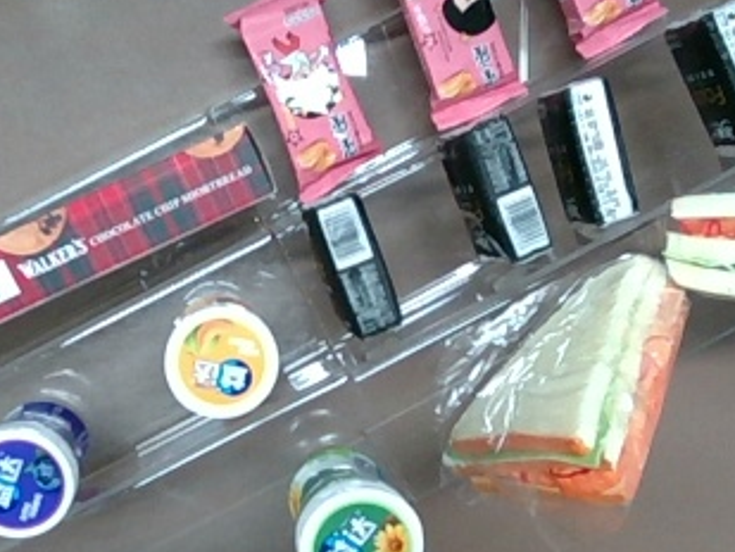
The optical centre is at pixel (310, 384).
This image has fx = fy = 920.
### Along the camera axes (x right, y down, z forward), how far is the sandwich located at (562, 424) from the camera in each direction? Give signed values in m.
(0.106, 0.017, 0.384)

